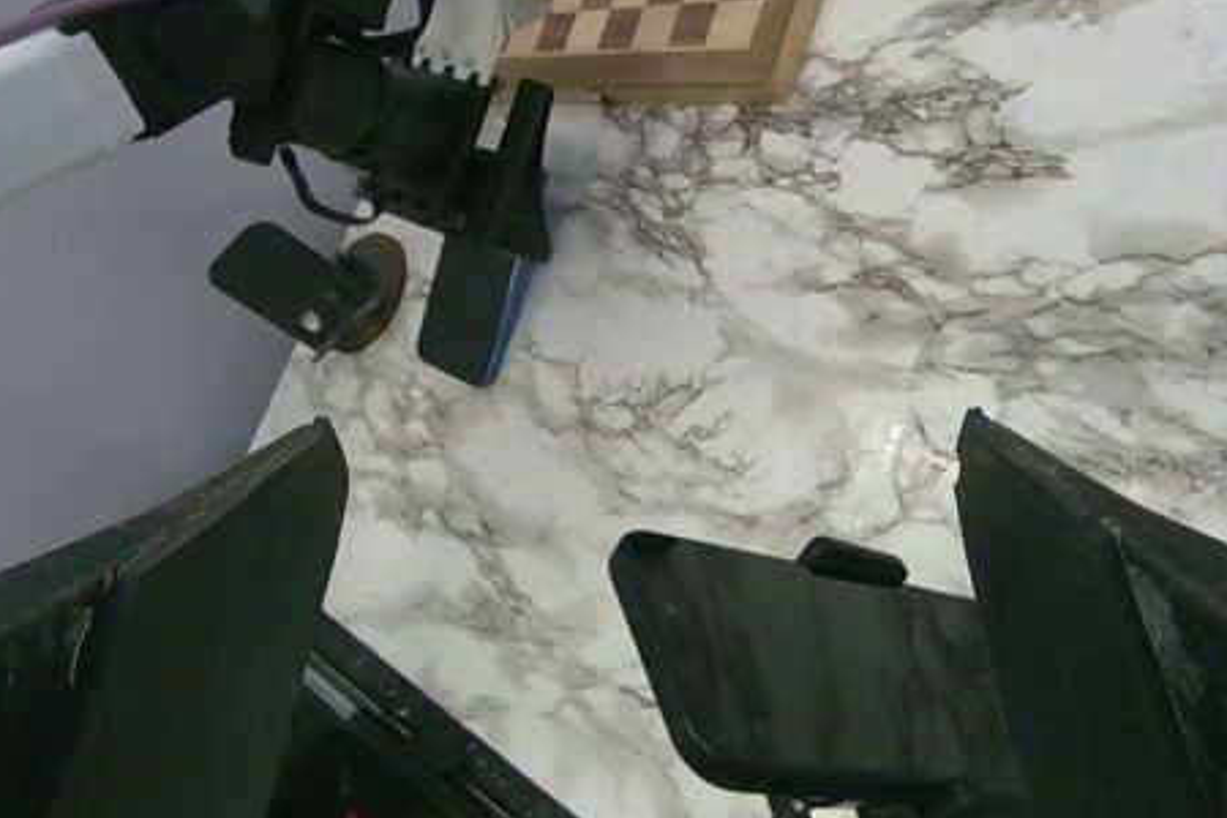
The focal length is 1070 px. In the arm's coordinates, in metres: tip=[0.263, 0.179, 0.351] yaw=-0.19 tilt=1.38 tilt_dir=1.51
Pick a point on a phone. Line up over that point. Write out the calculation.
Phone: at (808, 685)
Spot straight below the gripper: (1199, 685)
Offset right in the image ≈ -0.039 m
Offset up in the image ≈ -0.018 m
Image right, in the arm's axes = (cos(yaw), sin(yaw)) = (cos(-0.19), sin(-0.19)) = (0.982, -0.189)
Image up, in the arm's axes = (-sin(yaw), cos(yaw)) = (0.189, 0.982)
Move = offset right × image right + offset up × image up = -0.039 × (0.982, -0.189) + (-0.018) × (0.189, 0.982) = (-0.042, -0.010) m
New position = tip + move = (0.263, 0.179) + (-0.042, -0.010) = (0.221, 0.169) m
Distance to move = √((-0.042)² + (-0.010)²) = 0.043 m
Lined up to begin with (within 0.02 m)? 0.043 ≥ 0.02, so no
